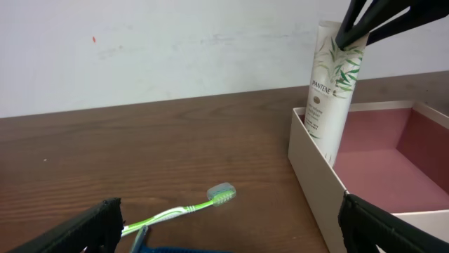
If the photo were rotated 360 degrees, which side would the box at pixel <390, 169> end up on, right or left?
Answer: right
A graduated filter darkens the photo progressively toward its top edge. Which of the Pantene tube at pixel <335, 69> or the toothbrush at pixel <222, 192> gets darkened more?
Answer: the Pantene tube
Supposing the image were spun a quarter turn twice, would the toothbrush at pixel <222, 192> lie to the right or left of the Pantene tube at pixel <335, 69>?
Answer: right
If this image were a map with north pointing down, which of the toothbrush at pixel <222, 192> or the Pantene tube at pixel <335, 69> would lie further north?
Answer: the toothbrush
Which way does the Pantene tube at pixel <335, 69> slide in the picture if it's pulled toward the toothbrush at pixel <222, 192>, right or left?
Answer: left
